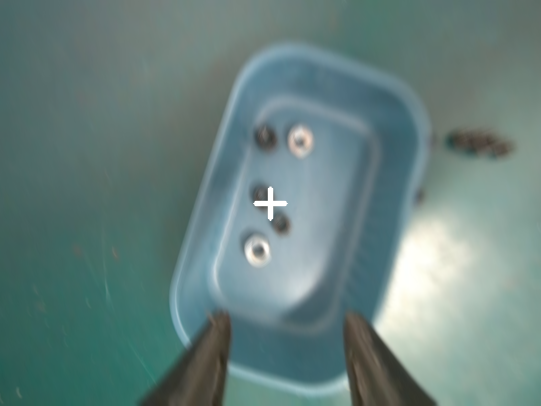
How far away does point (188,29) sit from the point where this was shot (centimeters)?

24.3 cm

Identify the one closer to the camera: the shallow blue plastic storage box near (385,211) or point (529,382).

the shallow blue plastic storage box near (385,211)

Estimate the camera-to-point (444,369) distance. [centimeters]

23.9 cm

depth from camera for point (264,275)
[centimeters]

24.1 cm

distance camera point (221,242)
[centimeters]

24.1 cm

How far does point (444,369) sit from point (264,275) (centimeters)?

22.1 cm

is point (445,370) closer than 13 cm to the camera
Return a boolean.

false

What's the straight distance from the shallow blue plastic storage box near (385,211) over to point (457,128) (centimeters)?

14.2 cm

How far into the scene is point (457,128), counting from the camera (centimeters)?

23.7 cm

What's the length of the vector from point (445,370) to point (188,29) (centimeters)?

44.3 cm

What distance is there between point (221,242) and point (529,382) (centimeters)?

37.2 cm

